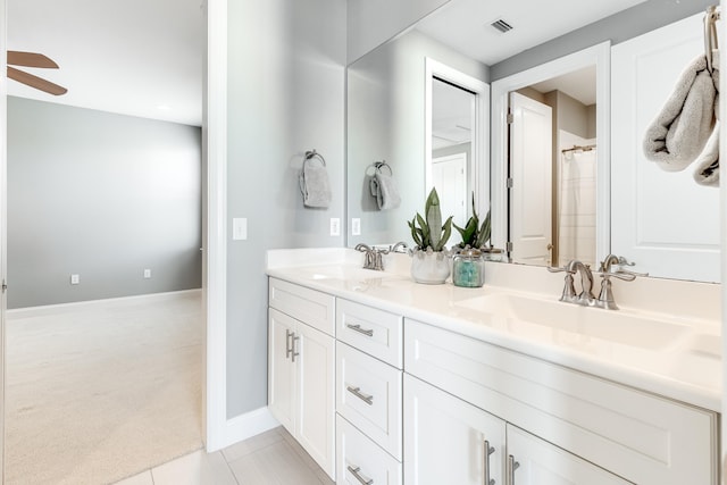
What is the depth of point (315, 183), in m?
1.88
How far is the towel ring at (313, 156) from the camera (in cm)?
192.0
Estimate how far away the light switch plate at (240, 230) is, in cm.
167.4
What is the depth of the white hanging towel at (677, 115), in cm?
63.0
